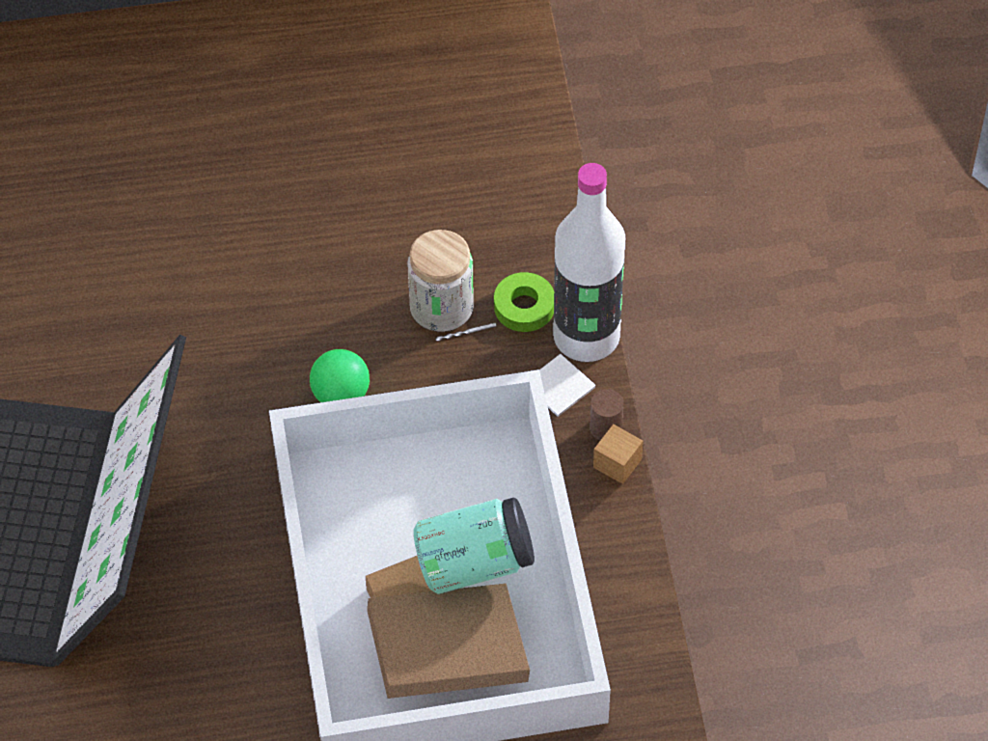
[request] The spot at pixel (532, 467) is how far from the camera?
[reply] 3.24 m
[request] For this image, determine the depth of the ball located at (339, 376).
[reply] 3.24 m
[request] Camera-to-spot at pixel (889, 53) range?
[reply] 4.70 m
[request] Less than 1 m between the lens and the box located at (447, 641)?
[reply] nope
